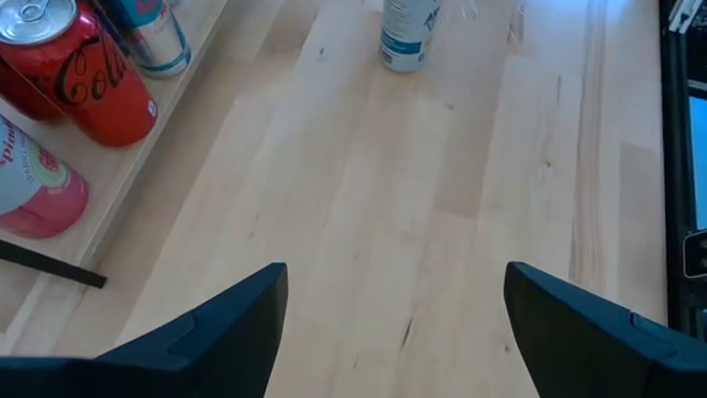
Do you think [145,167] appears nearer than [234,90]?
Yes

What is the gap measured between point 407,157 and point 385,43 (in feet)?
0.423

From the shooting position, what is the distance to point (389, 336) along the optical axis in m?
0.346

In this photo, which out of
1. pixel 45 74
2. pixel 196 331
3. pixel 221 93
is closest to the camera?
pixel 196 331

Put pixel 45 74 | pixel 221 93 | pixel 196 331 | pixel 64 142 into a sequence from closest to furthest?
pixel 196 331 → pixel 45 74 → pixel 64 142 → pixel 221 93

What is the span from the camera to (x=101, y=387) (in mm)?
40

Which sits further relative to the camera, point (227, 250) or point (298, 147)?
point (298, 147)

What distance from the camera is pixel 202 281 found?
1.178 ft

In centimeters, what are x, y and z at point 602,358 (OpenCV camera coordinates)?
(4.3, 2.8, 6.7)

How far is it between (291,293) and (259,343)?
282 mm

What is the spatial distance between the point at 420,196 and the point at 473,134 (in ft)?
0.321

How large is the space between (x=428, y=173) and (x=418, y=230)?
0.064 m

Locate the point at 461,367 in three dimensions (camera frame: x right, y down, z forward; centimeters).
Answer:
(9.3, 14.6, 33.7)

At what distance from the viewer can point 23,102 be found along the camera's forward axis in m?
0.335

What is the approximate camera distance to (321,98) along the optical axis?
17.51 inches

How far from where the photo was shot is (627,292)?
0.369 m

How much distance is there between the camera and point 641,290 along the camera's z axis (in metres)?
0.370

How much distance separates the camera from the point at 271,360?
92mm

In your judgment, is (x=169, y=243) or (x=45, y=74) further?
(x=169, y=243)

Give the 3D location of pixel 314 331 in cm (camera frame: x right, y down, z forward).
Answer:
(-3.4, 11.6, 34.5)

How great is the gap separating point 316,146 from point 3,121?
249 millimetres

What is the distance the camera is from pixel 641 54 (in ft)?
1.605

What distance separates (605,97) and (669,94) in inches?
3.06
